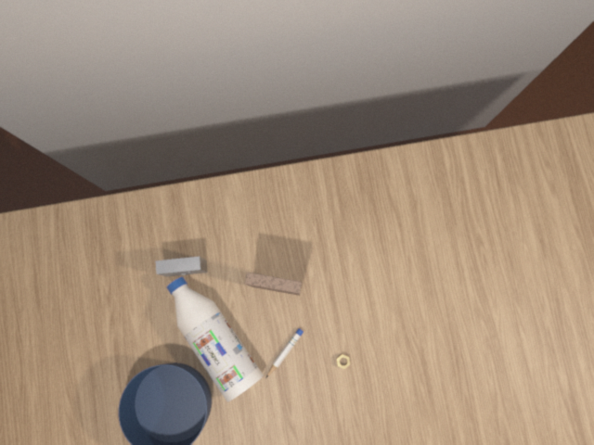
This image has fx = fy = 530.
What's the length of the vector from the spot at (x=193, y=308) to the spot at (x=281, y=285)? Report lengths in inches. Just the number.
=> 5.9
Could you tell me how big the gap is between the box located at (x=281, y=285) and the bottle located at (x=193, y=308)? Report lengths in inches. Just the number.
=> 2.3
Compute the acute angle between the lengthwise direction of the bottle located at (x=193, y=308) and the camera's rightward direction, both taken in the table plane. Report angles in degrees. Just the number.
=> 55
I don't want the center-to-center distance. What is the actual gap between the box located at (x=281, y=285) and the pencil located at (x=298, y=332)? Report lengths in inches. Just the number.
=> 2.0
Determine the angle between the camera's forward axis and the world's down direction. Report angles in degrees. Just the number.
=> 9
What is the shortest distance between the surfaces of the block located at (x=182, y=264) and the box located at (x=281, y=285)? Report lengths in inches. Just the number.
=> 3.0
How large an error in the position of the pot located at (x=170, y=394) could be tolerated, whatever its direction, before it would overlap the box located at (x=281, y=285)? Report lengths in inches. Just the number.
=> 5.9
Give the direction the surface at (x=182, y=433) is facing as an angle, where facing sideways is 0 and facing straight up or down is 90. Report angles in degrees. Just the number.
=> 90
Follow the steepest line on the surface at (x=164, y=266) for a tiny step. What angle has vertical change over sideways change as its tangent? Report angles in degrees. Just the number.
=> 0
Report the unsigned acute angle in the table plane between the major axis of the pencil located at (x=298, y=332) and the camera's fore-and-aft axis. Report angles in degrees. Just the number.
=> 38
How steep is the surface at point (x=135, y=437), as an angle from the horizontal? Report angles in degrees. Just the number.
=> 87
